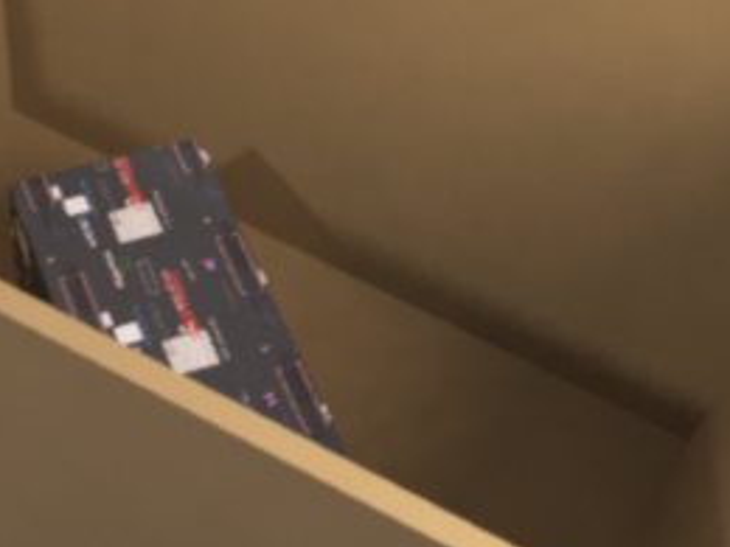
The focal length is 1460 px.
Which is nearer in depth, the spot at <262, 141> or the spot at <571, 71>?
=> the spot at <571, 71>
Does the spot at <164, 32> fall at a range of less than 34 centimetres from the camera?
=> no
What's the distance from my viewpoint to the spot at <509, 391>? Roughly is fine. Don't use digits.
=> fifty-three centimetres
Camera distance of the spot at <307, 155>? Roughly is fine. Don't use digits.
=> fifty-one centimetres
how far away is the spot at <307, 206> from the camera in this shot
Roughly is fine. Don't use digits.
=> fifty-three centimetres
